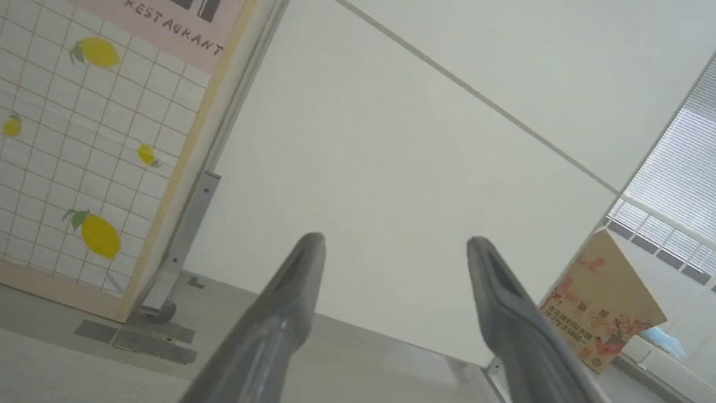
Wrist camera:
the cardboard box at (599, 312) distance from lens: 216 centimetres
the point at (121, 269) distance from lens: 83 centimetres
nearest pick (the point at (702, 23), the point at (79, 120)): the point at (79, 120)
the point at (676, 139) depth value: 244 centimetres
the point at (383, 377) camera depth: 116 centimetres
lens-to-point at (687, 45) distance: 103 centimetres
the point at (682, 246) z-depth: 252 centimetres
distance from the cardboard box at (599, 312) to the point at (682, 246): 105 centimetres
